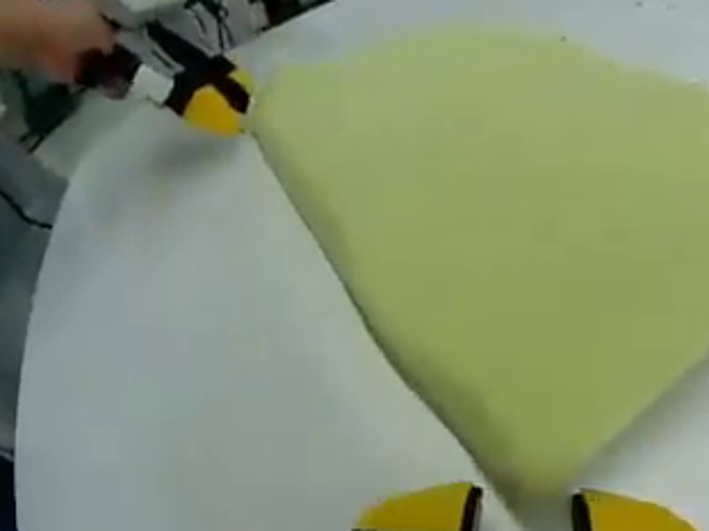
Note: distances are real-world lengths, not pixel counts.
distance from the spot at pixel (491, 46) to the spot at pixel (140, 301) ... 11.9 in.
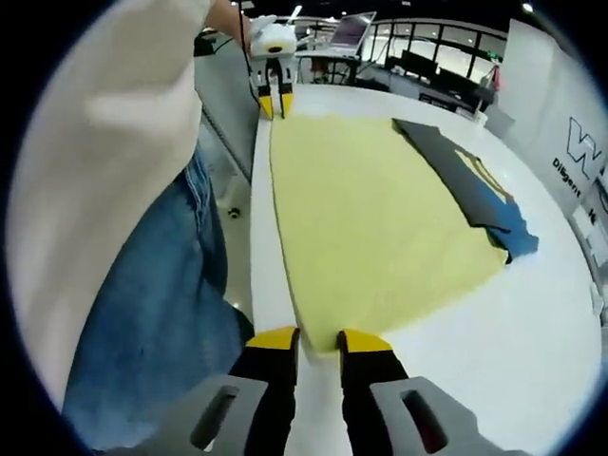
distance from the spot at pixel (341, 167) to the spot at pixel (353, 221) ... 3.3 in.
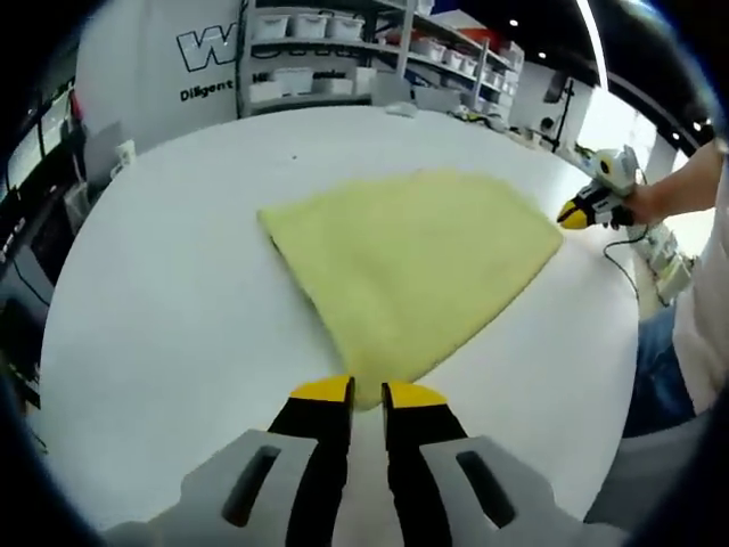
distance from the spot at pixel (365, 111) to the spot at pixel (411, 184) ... 28.4 in.
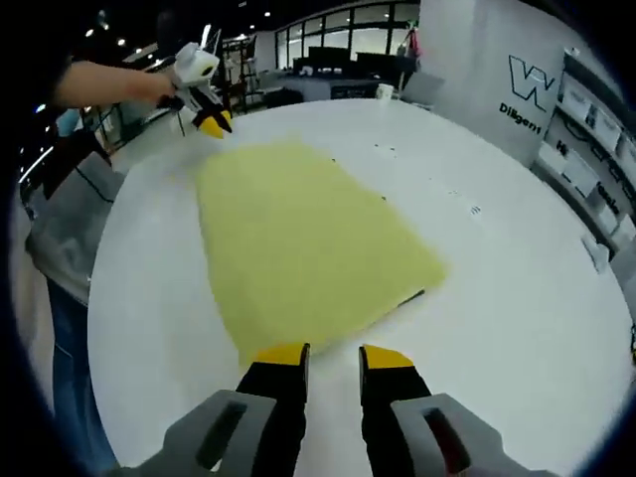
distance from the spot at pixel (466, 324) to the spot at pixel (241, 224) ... 10.3 in.
